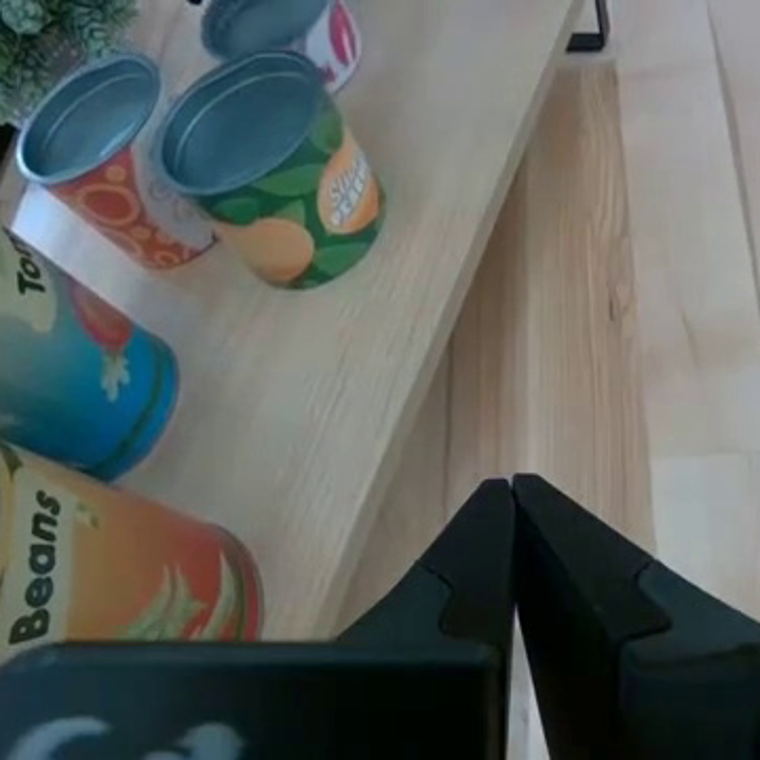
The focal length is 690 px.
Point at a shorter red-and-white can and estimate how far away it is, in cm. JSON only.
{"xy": [332, 30], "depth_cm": 29.5}
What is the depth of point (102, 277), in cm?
30.1
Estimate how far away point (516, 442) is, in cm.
25.8
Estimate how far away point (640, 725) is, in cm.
5.4
